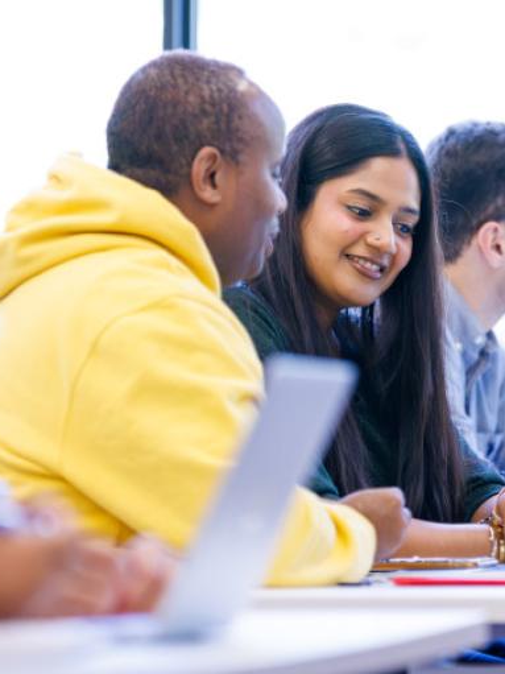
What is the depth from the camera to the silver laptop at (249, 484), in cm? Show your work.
Opposite edges: (317, 358), (192, 641)
Real size across the view ≈ 23.1 cm
Size in the image = √((317 − 192)² + (641 − 358)²) = 309 px
Focal length ≈ 2880 px
Depth = focal length × real size / size in the image = 2880 × 23.1 / 309 = 215.3 cm
